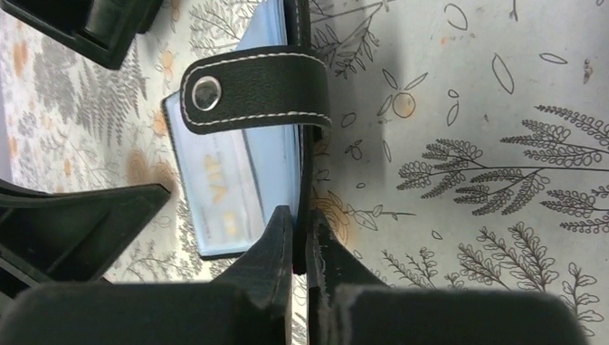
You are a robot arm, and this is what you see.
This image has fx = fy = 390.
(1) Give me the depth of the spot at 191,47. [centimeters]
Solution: 23
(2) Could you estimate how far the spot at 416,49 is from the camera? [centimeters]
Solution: 14
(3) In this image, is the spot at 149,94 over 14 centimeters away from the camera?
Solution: Yes.
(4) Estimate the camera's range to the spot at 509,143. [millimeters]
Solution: 121
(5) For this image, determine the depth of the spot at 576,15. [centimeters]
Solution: 11
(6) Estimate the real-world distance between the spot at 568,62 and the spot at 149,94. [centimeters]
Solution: 25
